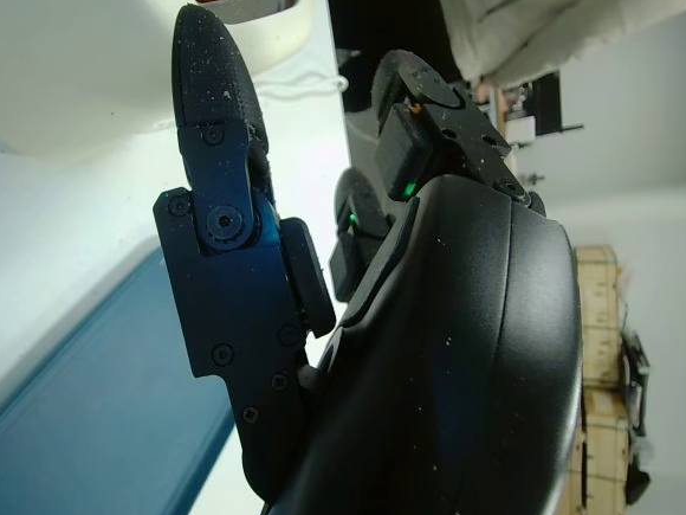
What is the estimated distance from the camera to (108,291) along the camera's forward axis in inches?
9.56

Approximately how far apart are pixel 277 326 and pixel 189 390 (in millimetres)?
296

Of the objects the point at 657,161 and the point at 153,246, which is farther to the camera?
the point at 657,161

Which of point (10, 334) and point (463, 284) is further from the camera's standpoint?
point (10, 334)

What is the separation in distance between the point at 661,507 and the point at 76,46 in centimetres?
448.5

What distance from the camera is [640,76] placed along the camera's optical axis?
305.3cm

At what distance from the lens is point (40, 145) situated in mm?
191

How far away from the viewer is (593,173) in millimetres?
3229

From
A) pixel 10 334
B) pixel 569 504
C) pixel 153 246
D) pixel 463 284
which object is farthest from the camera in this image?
pixel 569 504

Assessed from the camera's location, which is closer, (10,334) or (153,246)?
(10,334)

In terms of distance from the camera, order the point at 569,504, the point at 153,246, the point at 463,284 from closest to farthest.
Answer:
the point at 463,284, the point at 153,246, the point at 569,504

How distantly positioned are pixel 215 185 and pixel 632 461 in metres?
3.793

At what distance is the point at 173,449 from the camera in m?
0.302

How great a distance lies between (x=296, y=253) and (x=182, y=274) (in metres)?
0.023

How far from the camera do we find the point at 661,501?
9.673 feet

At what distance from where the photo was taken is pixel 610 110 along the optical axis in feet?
10.357

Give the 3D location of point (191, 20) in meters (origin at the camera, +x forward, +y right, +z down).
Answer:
(0.075, -0.033, -0.052)

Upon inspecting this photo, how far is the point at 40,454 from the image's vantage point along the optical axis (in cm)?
20.9

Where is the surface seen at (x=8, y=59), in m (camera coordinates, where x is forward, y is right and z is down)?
(0.145, -0.147, -0.087)

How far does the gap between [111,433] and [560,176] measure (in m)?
3.837

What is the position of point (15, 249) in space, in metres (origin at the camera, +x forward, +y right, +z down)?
(0.194, -0.189, -0.005)

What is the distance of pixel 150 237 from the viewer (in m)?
0.269

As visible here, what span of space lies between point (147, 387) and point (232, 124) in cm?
27.7
